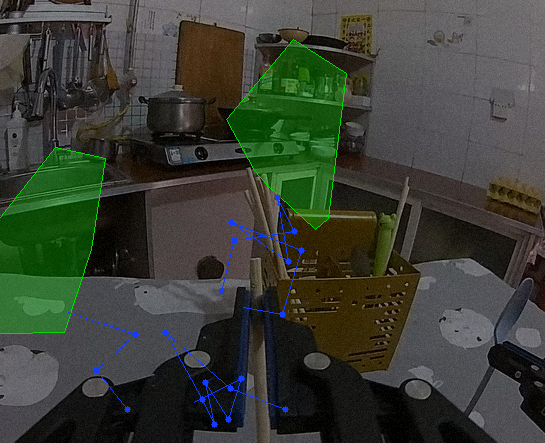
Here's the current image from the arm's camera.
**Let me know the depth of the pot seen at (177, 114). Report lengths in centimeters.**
118.7

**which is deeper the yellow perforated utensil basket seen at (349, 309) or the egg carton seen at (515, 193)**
egg carton

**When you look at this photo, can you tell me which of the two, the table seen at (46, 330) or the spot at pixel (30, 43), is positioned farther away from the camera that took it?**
spot at pixel (30, 43)

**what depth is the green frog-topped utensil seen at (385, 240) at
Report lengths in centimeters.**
35.8

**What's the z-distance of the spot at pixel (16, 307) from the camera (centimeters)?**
32.9

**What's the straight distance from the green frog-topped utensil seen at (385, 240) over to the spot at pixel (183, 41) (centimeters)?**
154.8

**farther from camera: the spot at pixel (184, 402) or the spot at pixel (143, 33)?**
spot at pixel (143, 33)

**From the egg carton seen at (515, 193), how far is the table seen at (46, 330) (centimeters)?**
168.5

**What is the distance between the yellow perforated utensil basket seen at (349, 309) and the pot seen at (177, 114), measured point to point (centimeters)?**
111.0

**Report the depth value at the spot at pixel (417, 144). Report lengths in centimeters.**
178.5

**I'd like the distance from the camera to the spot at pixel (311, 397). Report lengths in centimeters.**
7.0

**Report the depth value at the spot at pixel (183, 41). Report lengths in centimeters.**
144.3

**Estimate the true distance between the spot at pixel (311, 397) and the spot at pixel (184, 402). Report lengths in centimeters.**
3.0

